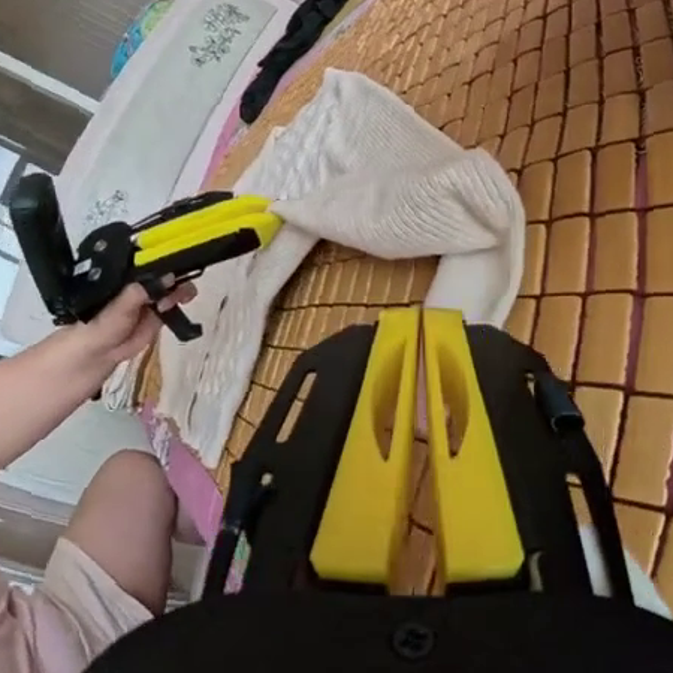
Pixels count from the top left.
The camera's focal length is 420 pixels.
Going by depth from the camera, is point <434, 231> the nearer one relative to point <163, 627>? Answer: no
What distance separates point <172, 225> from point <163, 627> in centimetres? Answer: 30.4 cm
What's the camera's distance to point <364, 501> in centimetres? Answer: 6.9 cm
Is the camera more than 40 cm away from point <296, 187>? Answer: yes
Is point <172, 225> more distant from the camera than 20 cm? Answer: yes
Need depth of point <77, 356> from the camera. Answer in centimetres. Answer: 33.2 cm
